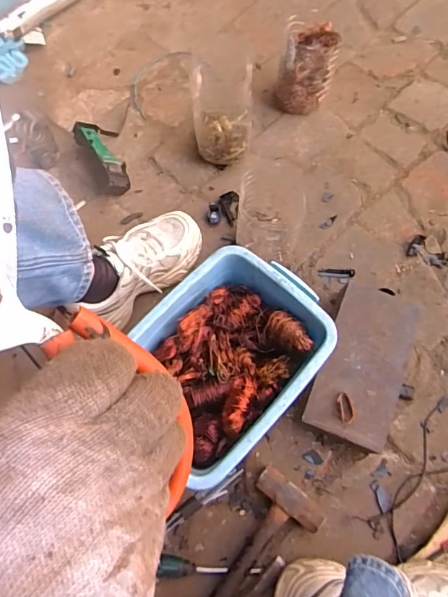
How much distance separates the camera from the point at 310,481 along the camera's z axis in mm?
623

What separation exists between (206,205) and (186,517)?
489 millimetres

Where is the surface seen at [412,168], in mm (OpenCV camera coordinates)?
(334, -229, 787)

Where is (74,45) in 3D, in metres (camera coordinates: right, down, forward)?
(-0.302, -0.512, 0.902)

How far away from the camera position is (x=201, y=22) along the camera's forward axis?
0.908 meters

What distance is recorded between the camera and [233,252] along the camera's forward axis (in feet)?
1.893

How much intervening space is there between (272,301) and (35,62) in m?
0.717

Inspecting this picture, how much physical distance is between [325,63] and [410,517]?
695 millimetres

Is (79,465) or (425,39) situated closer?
(79,465)

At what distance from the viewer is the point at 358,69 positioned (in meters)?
0.862

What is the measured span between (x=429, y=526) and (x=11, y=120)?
0.956 metres

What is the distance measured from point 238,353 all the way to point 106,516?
442mm

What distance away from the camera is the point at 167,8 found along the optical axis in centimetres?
92.8

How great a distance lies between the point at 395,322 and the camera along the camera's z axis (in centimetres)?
64.0

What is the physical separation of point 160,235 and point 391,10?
69.0 centimetres

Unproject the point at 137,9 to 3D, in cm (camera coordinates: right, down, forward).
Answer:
(-18.0, -60.2, 92.7)

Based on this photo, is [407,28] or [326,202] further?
[407,28]

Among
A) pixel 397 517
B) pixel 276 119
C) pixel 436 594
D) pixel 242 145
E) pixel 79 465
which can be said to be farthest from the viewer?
pixel 276 119

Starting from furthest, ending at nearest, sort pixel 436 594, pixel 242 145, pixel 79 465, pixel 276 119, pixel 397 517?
pixel 276 119 > pixel 242 145 > pixel 397 517 > pixel 436 594 > pixel 79 465

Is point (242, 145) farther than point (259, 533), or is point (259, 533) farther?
point (242, 145)

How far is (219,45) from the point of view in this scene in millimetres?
889

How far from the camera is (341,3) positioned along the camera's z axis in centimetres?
91.6

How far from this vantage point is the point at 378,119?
0.827m
